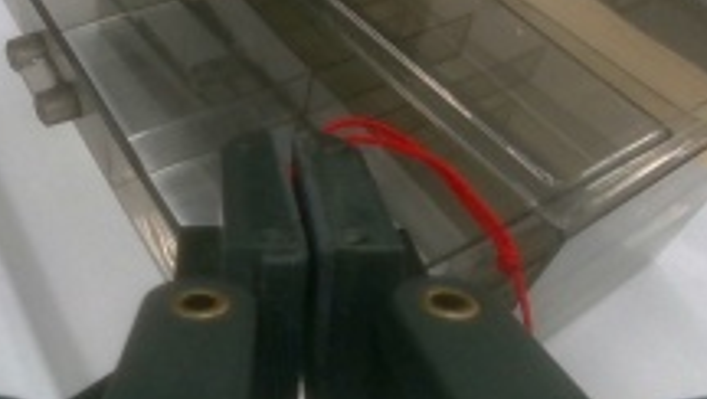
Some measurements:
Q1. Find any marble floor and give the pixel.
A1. No marble floor in view, so I can't say.

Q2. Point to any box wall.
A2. [515, 60]

